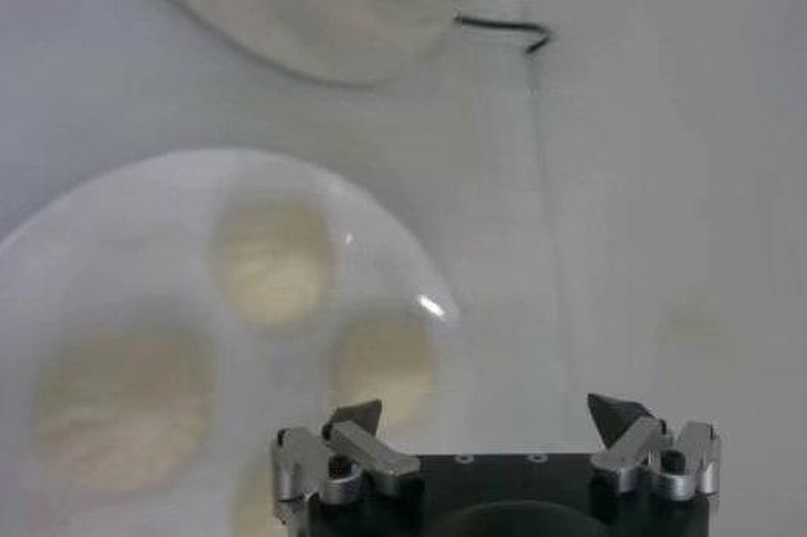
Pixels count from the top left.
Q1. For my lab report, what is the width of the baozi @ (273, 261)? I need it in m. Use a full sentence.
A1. The width across the baozi @ (273, 261) works out to 0.075 metres.

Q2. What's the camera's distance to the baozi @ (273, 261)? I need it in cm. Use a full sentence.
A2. The distance between the lens and the baozi @ (273, 261) is 34.0 centimetres.

